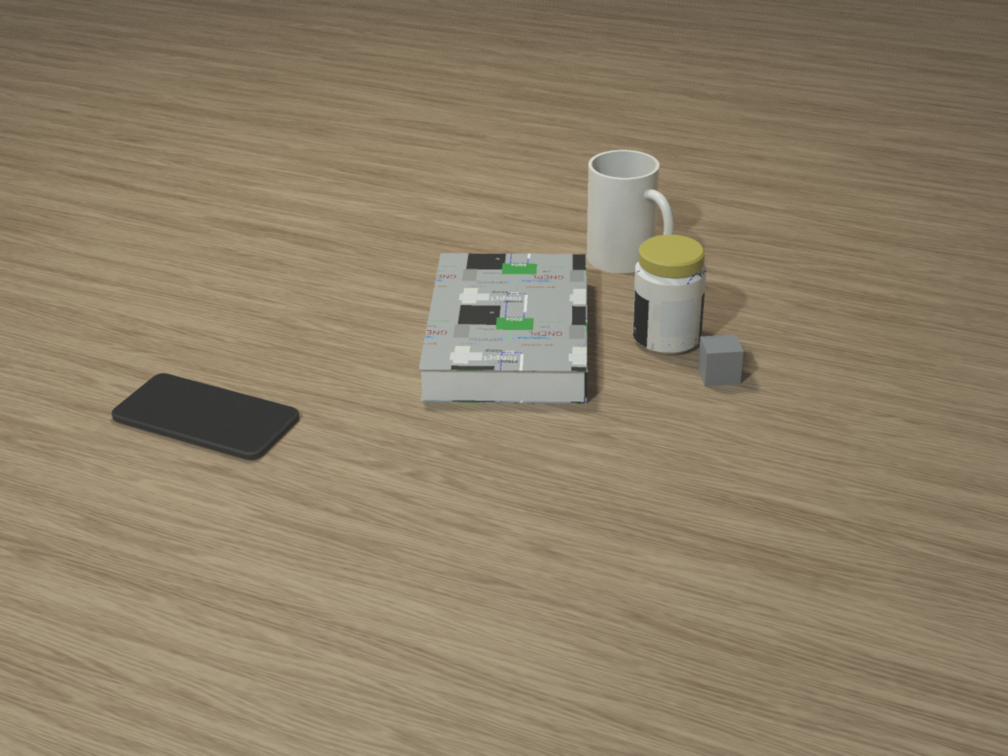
Which one is farther, camera-wise: the spot at column 258, row 185 or the jar at column 669, row 294? Reply in plain English. I think the spot at column 258, row 185.
Estimate depth: the spot at column 685, row 284. Reply in plain English. Depth: 117 cm.
Please estimate how far the phone at column 207, row 416 lies from the spot at column 685, row 284. Reply in plain English. Roughly 43 cm in a straight line.
Checking: how far is the block at column 720, row 360 from my camera right now? Reply in plain English. That's 115 cm.
Work out whether the phone at column 207, row 416 or the mug at column 622, row 208 is the more distant one. Reply in plain English. My answer is the mug.
Could you check which is nearer to the camera, the spot at column 758, row 271 or the spot at column 745, row 148? Reply in plain English. I'd say the spot at column 758, row 271.
